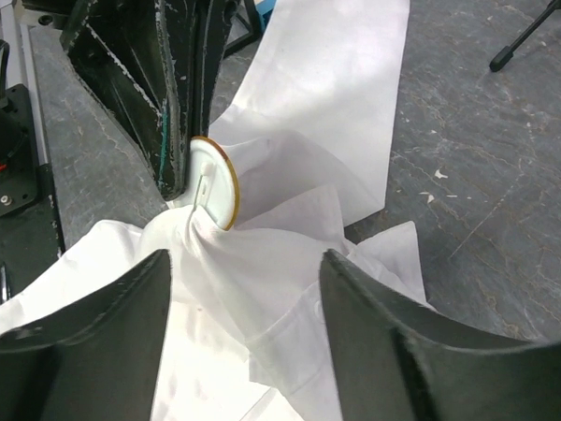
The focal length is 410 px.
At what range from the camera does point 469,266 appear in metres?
0.326

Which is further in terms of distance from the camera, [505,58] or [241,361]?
[505,58]

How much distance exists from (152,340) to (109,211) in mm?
324

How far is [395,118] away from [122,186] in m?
0.286

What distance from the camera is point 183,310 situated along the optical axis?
0.340 meters

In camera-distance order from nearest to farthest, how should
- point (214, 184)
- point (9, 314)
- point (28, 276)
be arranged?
point (214, 184), point (9, 314), point (28, 276)

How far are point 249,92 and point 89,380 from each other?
408mm

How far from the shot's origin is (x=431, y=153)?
375mm

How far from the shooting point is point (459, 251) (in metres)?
0.332

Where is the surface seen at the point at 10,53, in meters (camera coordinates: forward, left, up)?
(0.554, 0.392, 0.228)

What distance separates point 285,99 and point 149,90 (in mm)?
278

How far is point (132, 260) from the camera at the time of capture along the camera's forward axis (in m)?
0.367

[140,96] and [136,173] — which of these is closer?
[140,96]

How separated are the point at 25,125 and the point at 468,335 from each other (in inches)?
21.11

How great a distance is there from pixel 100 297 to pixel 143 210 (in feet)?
1.048

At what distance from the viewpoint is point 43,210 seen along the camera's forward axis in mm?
416

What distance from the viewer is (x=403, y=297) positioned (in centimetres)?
9.9

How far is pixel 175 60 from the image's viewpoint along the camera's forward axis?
15.3 centimetres

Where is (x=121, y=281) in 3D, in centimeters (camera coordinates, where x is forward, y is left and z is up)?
(10.6, 4.3, -1.9)

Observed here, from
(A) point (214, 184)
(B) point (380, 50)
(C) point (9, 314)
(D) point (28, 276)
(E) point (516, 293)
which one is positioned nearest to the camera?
(A) point (214, 184)

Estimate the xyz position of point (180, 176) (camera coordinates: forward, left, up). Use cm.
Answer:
(17.1, 4.3, 1.5)

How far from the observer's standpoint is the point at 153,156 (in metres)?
0.176

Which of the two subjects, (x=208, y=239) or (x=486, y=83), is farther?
(x=486, y=83)
